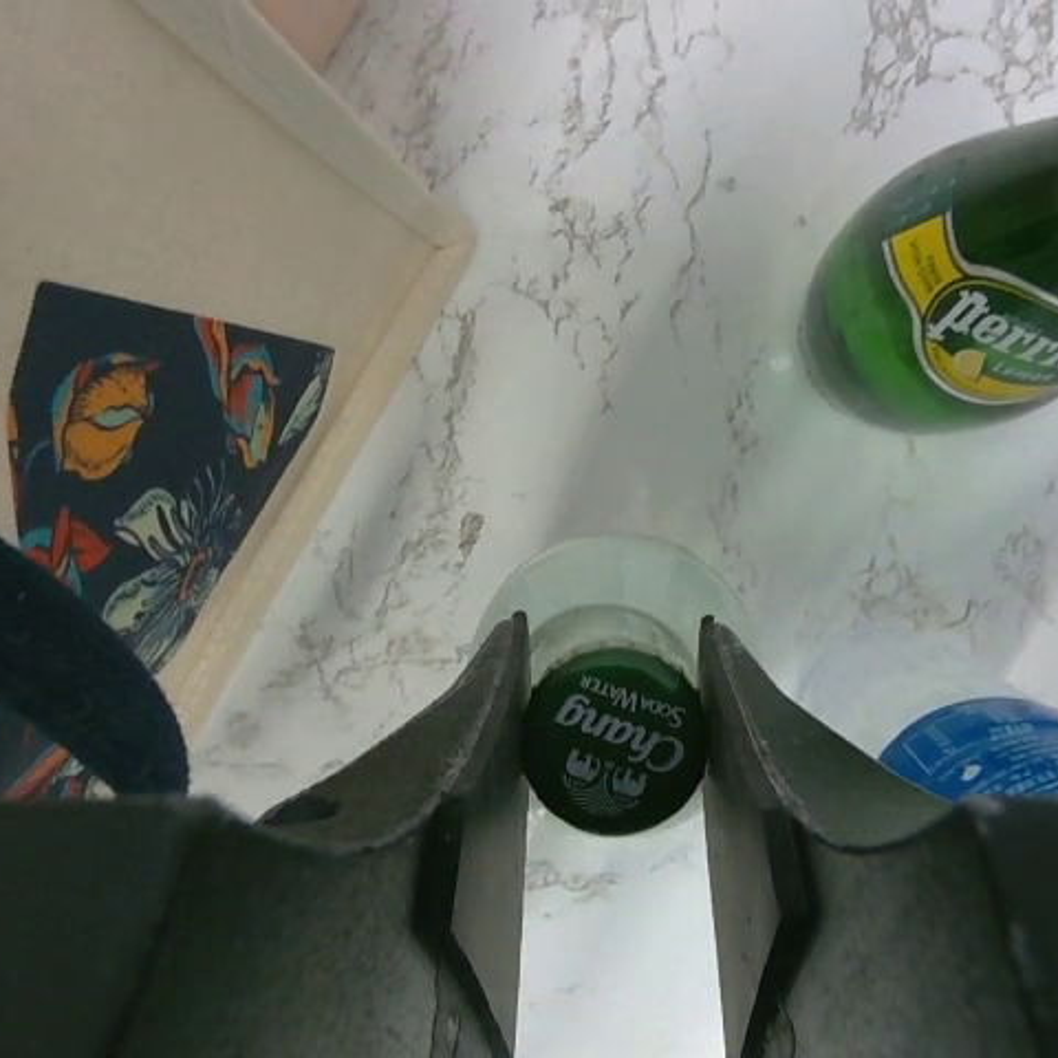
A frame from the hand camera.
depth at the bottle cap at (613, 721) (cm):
12.2
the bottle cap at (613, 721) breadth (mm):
20
